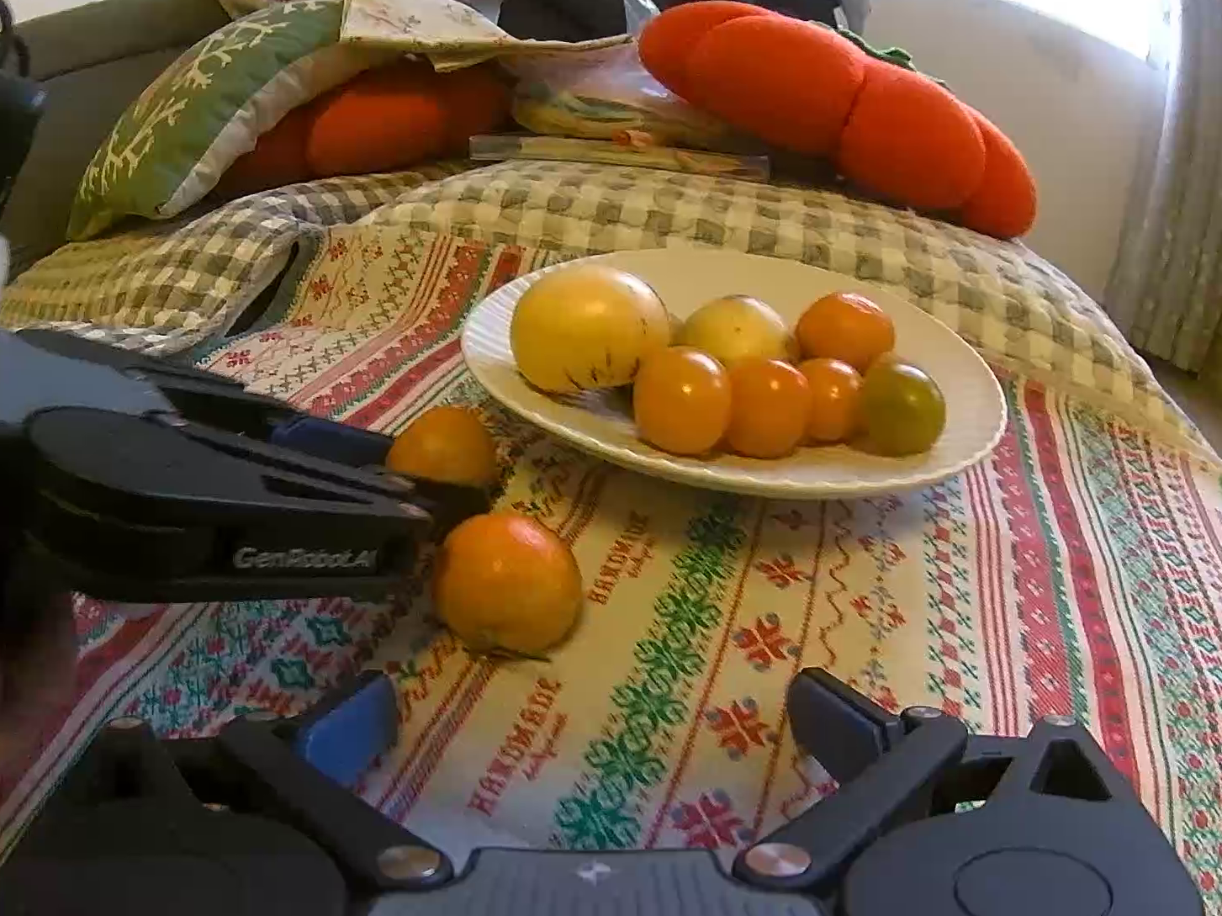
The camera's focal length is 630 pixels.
nearer of the green pillow seen at <202, 122> and the plate seen at <967, 433> = The plate
measured depth of the large yellow fruit seen at <589, 330> = 19.0 cm
the large yellow fruit seen at <589, 330> real width = 5.3 cm
